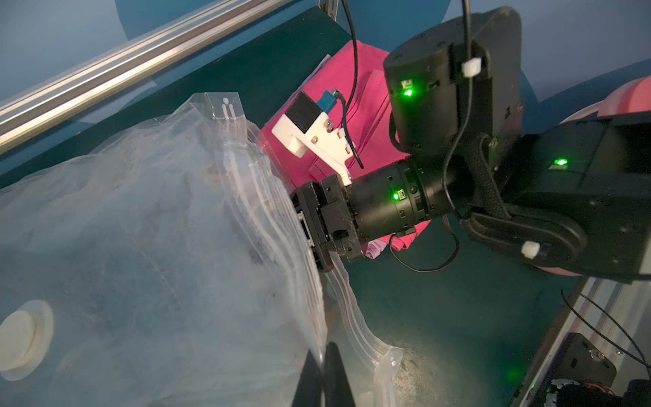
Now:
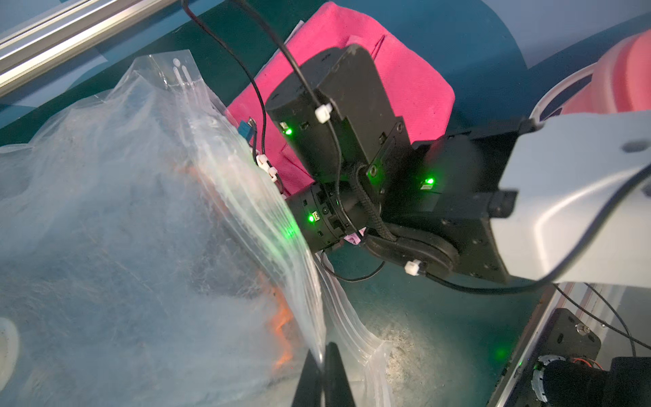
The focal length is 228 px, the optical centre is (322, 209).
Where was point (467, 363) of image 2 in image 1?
[479, 381]
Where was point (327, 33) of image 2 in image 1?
[352, 67]
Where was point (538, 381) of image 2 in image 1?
[551, 404]
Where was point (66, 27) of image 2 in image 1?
[132, 59]
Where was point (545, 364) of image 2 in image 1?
[559, 388]
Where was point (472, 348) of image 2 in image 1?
[484, 367]
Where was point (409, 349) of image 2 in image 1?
[422, 363]
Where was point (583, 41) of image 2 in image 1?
[589, 80]
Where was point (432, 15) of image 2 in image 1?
hidden
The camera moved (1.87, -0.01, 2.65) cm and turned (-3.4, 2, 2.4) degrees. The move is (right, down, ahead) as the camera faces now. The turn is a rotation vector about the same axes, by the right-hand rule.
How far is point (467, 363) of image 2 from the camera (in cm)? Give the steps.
Match in image 1: (479, 381)
Lens distortion: small, but non-square pixels can throw off triangulation
Depth ≈ 31.3 cm
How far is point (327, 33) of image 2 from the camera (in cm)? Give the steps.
Match in image 1: (352, 67)
Lens distortion: small, but non-square pixels can throw off triangulation
Depth ≈ 34.5 cm
